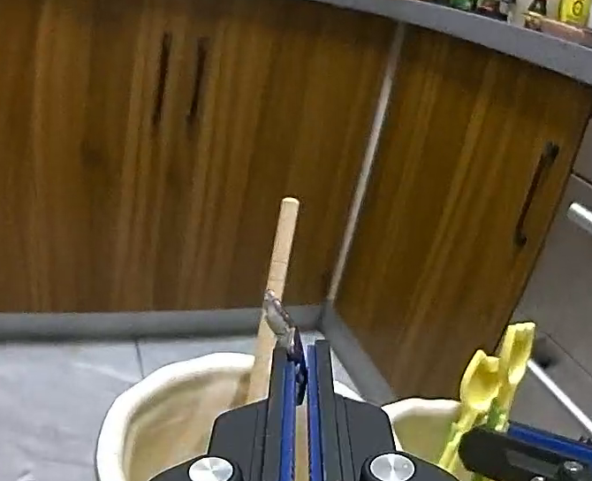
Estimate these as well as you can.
What's the straight distance from the surface at (x=143, y=437) over to the surface at (x=325, y=393)?
=> 2.8 in.
Need depth of the surface at (x=274, y=45) from the camera.
=> 36.1 in.
Does the surface at (x=1, y=272) lie farther from the camera than the surface at (x=143, y=437)?
=> Yes.
closest to cam between the surface at (x=209, y=262) and the surface at (x=325, y=393)?
=> The surface at (x=325, y=393).
camera to the surface at (x=323, y=144) distance pls
=> 41.4 in.
Estimate how far from the lens the surface at (x=437, y=60) is.
=> 34.9 in.
